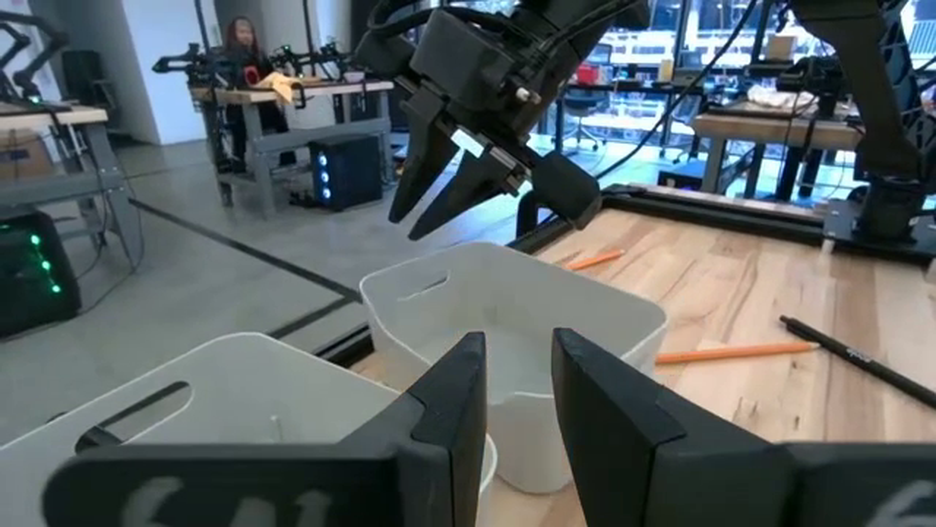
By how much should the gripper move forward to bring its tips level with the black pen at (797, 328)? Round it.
Approx. 29 cm
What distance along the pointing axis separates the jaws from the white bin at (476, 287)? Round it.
Approx. 31 cm
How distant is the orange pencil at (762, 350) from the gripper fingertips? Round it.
Approx. 38 cm
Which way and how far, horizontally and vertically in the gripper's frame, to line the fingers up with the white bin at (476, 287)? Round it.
Left 1 cm, down 11 cm
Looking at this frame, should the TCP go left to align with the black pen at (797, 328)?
No
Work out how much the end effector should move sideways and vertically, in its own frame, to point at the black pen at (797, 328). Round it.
Right 29 cm, down 14 cm
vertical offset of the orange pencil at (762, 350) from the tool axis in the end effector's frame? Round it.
Down 15 cm
